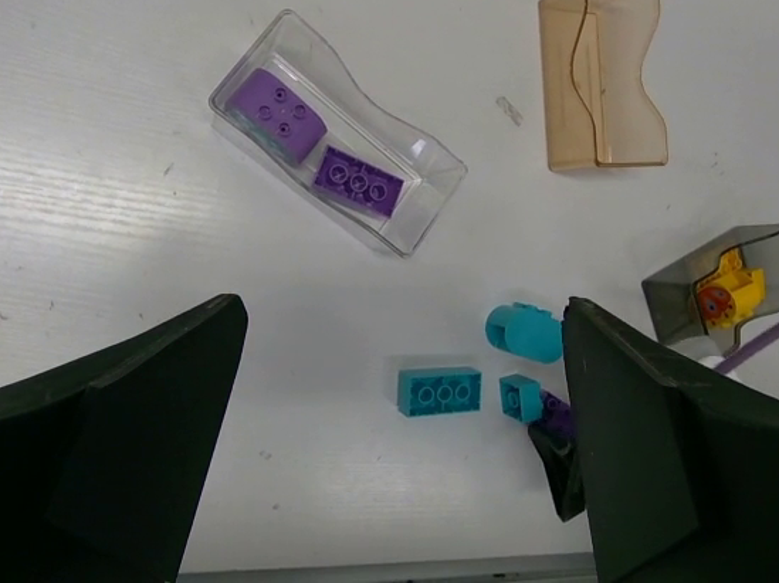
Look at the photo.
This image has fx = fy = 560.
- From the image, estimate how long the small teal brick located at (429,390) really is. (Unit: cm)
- 6.8 centimetres.
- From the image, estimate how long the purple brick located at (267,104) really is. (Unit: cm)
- 6.0 centimetres.
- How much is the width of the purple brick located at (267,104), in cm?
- 3.3 centimetres.
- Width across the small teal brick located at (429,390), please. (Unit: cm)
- 3.5 centimetres.
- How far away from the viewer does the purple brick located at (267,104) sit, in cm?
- 36.3 centimetres.
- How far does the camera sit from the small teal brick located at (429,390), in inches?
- 17.0 inches.
